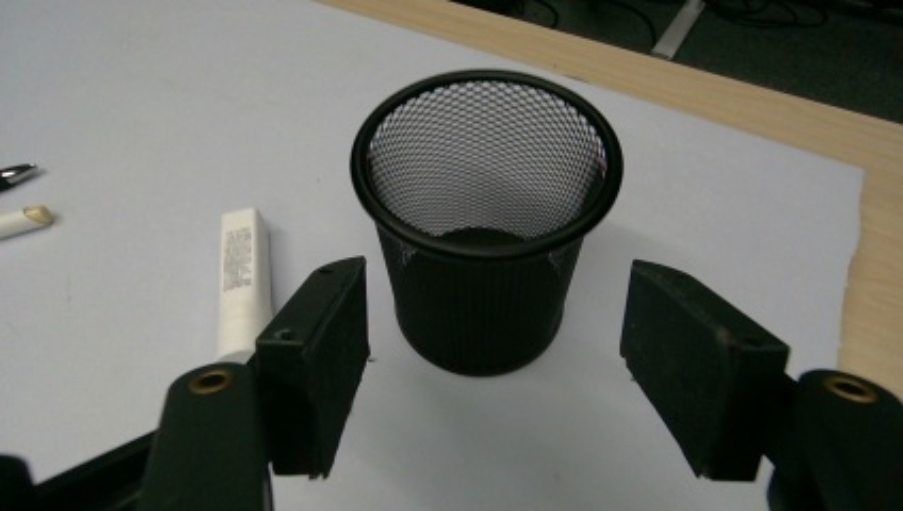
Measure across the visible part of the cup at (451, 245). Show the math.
Physical size ≈ 12.3 cm
Edge pixels: (409, 341), (527, 74)
Size in the image = √((527 − 409)² + (341 − 74)²) = 292 px
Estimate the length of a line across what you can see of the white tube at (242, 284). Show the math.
Physical size ≈ 2.2 cm
Edge pixels: (219, 284), (268, 286)
Size in the image = √((268 − 219)² + (286 − 284)²) = 49 px
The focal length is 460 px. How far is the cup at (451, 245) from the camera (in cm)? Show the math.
Depth = focal length × physical size / size in the image = 460 × 12.3 / 292 = 19.4 cm
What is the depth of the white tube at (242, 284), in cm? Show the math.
Depth = focal length × physical size / size in the image = 460 × 2.2 / 49 = 20.7 cm
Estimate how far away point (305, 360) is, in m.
0.069
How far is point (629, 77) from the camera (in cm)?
37.6
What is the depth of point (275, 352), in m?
0.068
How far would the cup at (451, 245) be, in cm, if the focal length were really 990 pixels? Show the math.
Depth = focal length × physical size / size in the image = 990 × 12.3 / 292 = 41.7 cm
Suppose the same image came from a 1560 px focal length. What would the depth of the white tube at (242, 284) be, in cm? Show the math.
Depth = focal length × physical size / size in the image = 1560 × 2.2 / 49 = 70.0 cm
